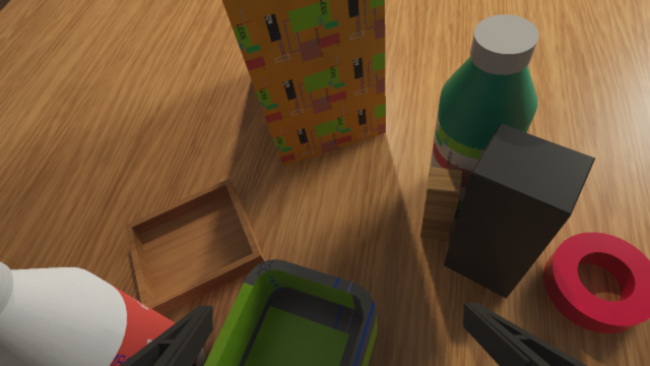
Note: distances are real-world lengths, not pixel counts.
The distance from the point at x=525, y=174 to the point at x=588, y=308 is 11.8 centimeters.
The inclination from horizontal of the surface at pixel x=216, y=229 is 0 deg.
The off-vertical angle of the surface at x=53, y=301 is 23 deg.
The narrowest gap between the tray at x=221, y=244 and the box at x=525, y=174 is 13.0 centimeters.
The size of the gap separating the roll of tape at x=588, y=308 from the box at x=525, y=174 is 1.3 centimeters.
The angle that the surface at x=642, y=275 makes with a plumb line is 90 deg.
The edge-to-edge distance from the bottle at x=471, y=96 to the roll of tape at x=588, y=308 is 5.0 centimeters.
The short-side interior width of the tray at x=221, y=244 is 6.8 centimeters.
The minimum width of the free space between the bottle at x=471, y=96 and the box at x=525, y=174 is 0.6 centimeters.
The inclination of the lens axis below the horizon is 56 deg.
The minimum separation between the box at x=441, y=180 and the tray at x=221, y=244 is 11.7 centimeters.
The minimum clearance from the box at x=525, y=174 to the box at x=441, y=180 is 0.6 centimeters.
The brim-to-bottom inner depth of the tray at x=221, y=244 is 1.3 centimeters.
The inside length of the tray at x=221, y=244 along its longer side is 8.0 centimeters.
